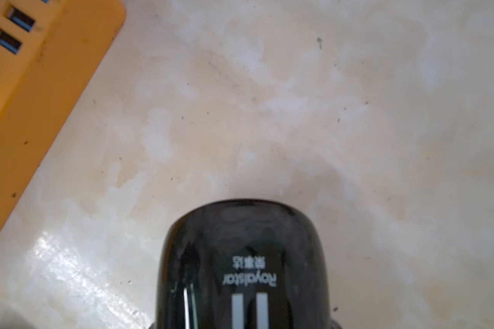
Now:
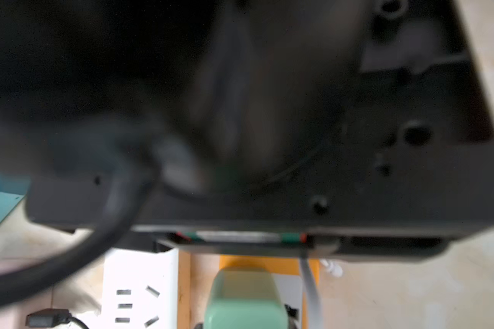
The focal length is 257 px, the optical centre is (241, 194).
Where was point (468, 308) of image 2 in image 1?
[199, 119]
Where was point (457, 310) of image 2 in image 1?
[186, 121]
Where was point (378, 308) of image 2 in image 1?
[98, 109]
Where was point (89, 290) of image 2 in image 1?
out of view
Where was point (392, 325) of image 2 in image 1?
[110, 129]
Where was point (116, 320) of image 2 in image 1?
out of view
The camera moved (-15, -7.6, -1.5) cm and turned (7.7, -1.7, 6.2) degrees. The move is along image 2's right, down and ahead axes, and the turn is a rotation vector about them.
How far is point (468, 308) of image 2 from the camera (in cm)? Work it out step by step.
In image 1: (199, 119)
Lens distortion: small, but non-square pixels can throw off triangulation
Depth ~ 14.7 cm
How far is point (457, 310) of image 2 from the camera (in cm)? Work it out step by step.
In image 1: (186, 121)
Lens distortion: small, but non-square pixels can throw off triangulation
Depth ~ 14.7 cm
